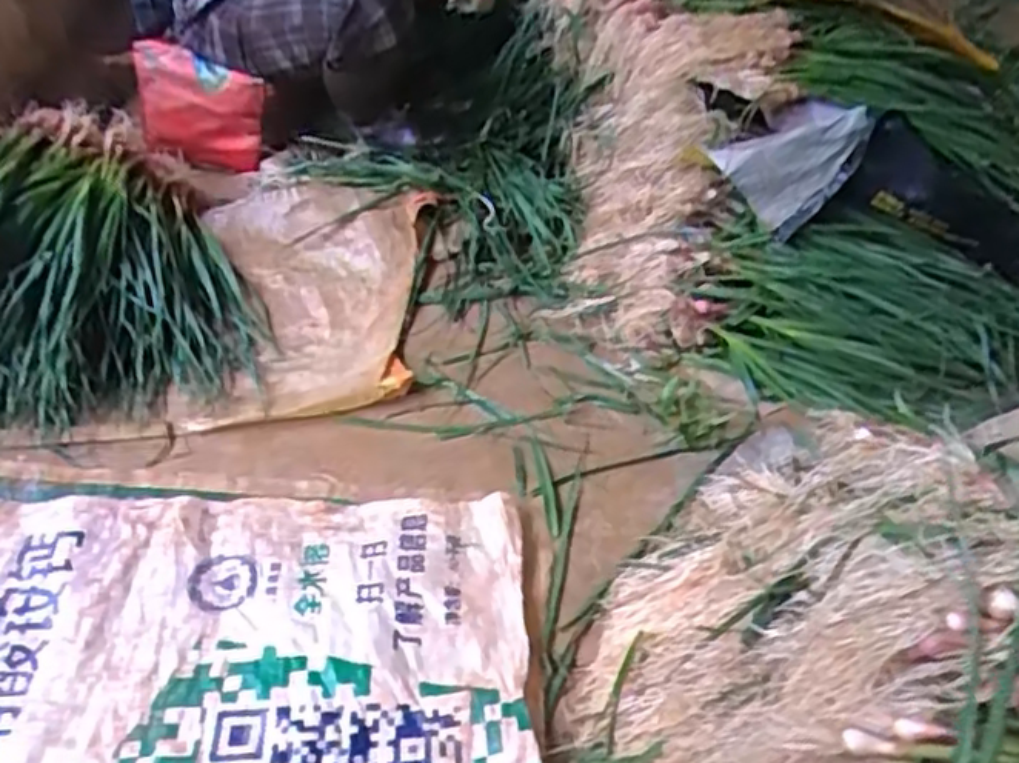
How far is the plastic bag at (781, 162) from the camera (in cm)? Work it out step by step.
Endpoints: (747, 204), (867, 107)
True size: about 20.1 cm
Size in the image = sqrt((867 - 747)^2 + (204 - 107)^2) = 154 px
Focal length: about 910 px
Distance from the camera = focal length * true size / size in the image = 910 * 20.1 / 154 = 118.8 cm
